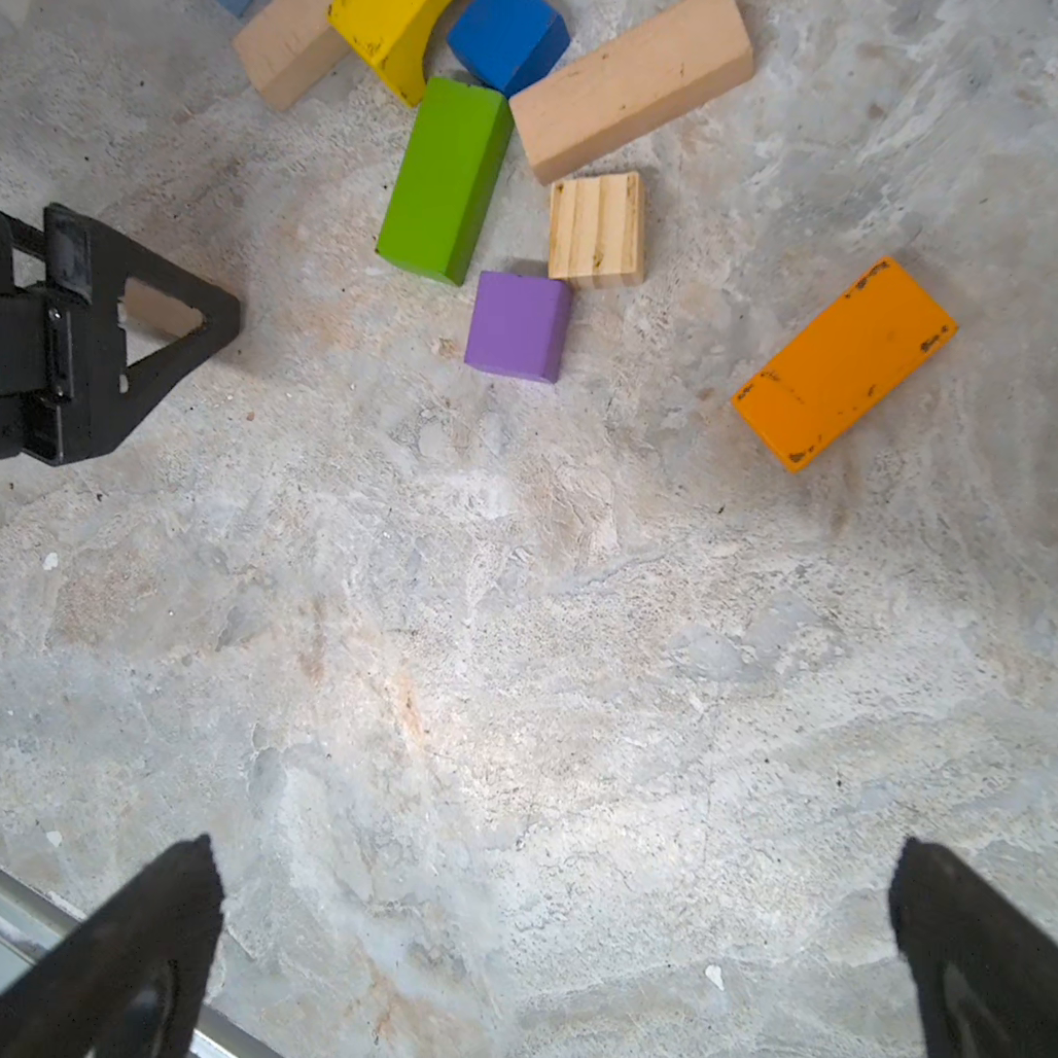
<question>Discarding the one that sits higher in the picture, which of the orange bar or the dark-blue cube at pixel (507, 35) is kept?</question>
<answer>the orange bar</answer>
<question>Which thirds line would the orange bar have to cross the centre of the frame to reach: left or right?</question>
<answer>left</answer>
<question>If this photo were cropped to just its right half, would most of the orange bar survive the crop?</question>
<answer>yes</answer>
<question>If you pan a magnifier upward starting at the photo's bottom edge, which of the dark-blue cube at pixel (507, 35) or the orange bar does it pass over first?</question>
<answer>the orange bar</answer>
